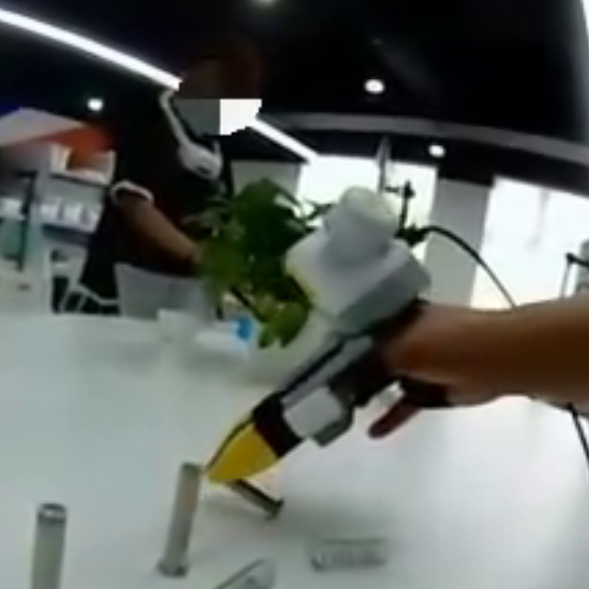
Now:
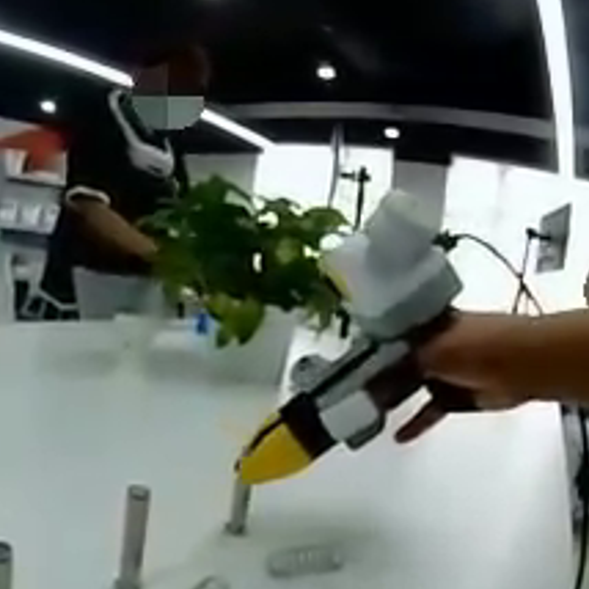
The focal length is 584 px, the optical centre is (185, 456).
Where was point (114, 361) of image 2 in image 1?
[154, 356]
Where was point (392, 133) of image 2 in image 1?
[437, 151]
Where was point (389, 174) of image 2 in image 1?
[432, 192]
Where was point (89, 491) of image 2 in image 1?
[132, 471]
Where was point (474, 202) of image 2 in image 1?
[514, 224]
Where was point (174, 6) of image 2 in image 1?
[227, 11]
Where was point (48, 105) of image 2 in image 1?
[95, 103]
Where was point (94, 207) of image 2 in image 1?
[139, 205]
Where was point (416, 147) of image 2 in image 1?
[460, 166]
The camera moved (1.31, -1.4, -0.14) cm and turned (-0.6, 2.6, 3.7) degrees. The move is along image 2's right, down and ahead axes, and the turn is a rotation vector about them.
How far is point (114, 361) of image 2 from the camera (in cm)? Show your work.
In image 1: (154, 356)
Lens distortion: small
Corrected for the turn = (154, 356) rotated by (0.6, -2.6, -3.7) degrees = (121, 352)
Shift in y = 352 - 361 = -9 px, too small to triangulate
Estimated depth ≈ 96.2 cm
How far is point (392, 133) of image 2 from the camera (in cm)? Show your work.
In image 1: (437, 151)
Lens distortion: too large to triangulate
Estimated depth ≈ 460.0 cm
